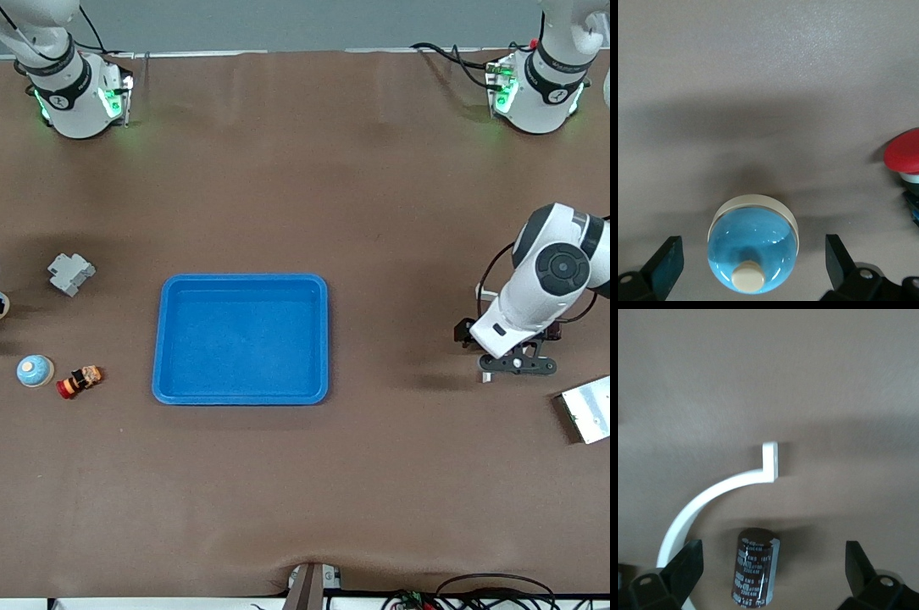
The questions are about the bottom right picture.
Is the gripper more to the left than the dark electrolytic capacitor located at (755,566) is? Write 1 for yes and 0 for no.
0

